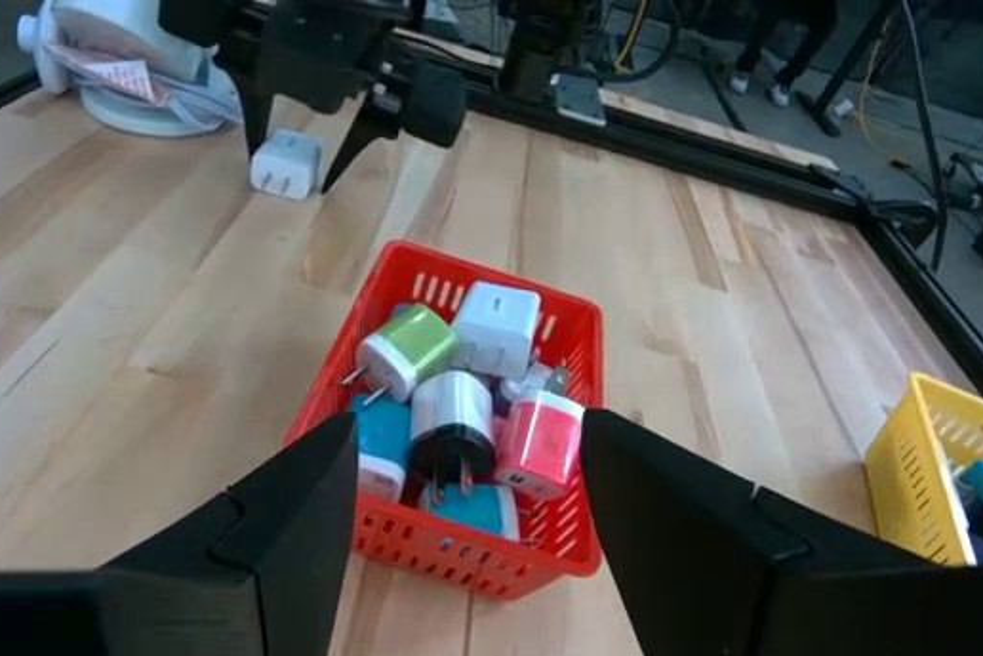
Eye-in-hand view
TCP centering move for the block:
Left by 104 millimetres; up by 17 millimetres.
